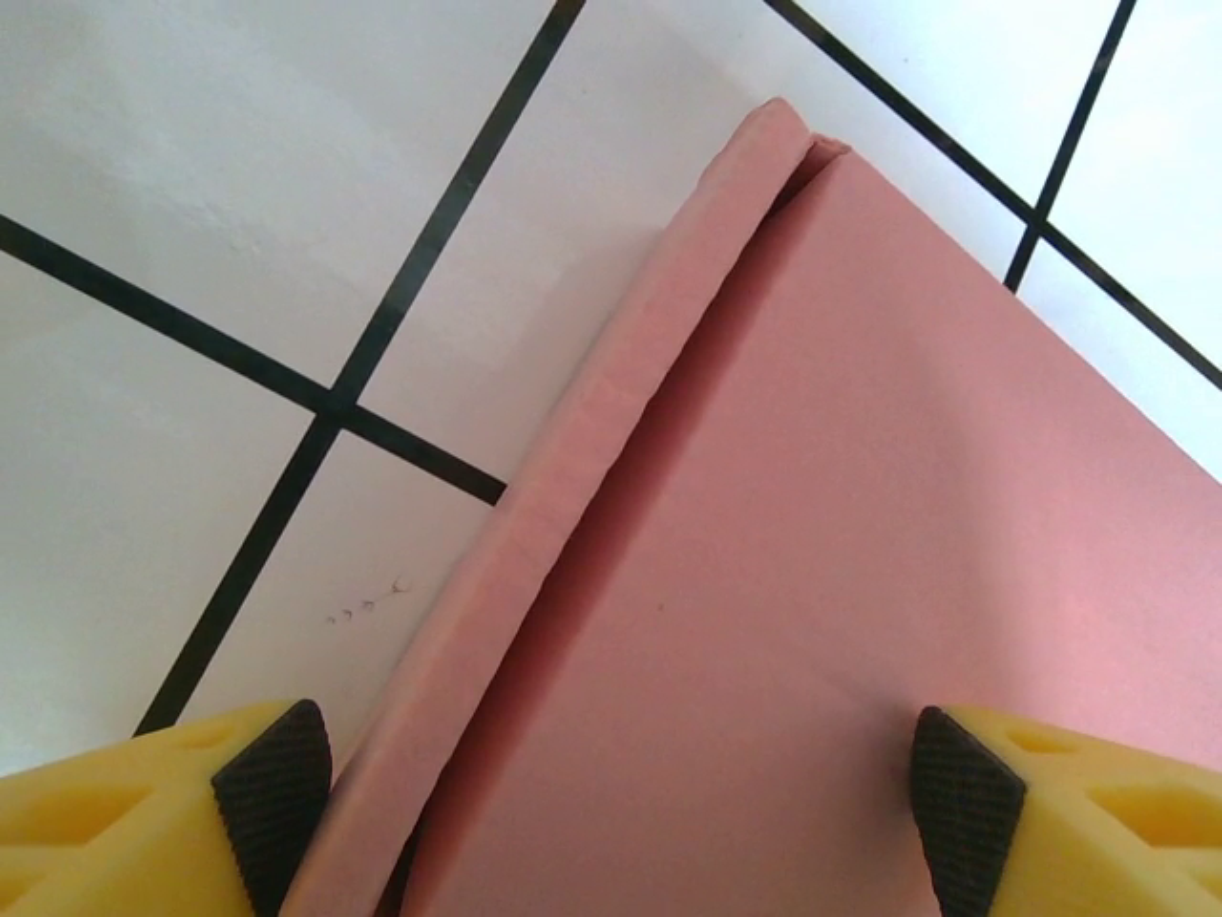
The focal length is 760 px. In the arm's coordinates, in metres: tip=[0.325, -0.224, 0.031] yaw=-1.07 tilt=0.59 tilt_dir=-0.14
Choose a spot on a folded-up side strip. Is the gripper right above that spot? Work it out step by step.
Folded-up side strip: pixel (573, 478)
Where the gripper would land: (618, 738)
Gap right in the picture ≈ -0.008 m
Gap up in the picture ≈ 0.033 m
Picture right, in the arm's axes = (cos(yaw), sin(yaw)) = (cos(-1.07), sin(-1.07)) = (0.480, -0.877)
Picture up, in the arm's axes = (-sin(yaw), cos(yaw)) = (0.877, 0.480)
Move = gap right · picture right + gap up · picture up = -0.008 · (0.480, -0.877) + 0.033 · (0.877, 0.480) = (0.025, 0.023) m
Goal = tip + move = (0.325, -0.224) + (0.025, 0.023) = (0.350, -0.201) m
Distance to move = √(0.025² + 0.023²) = 0.034 m
Lined up (within 0.02 m)? 0.034 ≥ 0.02, so no
